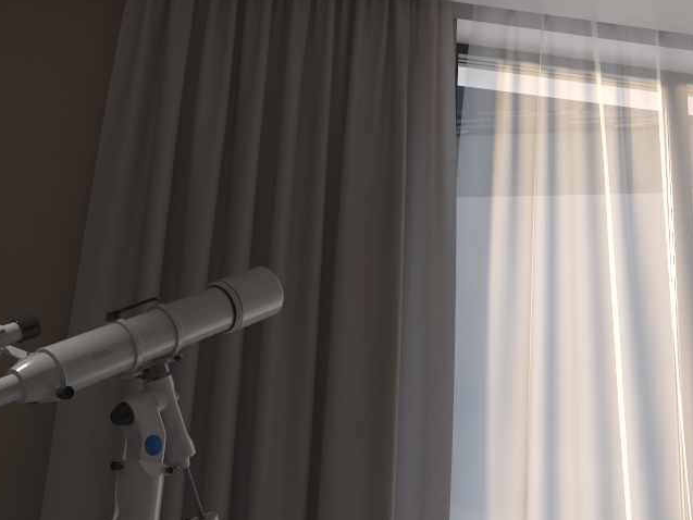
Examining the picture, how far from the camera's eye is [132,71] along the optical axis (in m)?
2.83

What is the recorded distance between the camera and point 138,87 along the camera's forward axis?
2.81 m

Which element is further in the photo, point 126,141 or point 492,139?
point 492,139

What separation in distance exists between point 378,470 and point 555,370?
2.09ft

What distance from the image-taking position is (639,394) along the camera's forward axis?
279 cm

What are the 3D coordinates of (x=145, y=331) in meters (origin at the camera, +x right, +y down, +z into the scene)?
(-0.40, 0.14, 1.91)

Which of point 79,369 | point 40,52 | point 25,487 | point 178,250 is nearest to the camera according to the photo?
point 79,369

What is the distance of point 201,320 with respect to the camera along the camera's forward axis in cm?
201

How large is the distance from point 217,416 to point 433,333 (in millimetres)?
634

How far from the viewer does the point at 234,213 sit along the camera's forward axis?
2.68m

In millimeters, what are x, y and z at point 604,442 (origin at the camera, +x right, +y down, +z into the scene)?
(729, 515, 2673)

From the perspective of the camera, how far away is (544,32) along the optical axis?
314cm

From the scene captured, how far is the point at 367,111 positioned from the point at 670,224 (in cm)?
103

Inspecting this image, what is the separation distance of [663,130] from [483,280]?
79 cm

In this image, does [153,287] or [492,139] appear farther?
[492,139]

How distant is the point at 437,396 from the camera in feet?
8.55

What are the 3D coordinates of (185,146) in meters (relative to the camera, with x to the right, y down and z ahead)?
(-0.47, -0.34, 2.85)

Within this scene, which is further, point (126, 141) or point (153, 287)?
point (126, 141)

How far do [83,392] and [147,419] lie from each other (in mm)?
693

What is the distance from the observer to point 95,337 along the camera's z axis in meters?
1.84

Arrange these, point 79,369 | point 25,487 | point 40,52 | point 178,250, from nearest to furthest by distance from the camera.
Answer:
point 79,369, point 25,487, point 178,250, point 40,52

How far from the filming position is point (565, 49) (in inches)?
121

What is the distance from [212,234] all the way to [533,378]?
3.33 feet
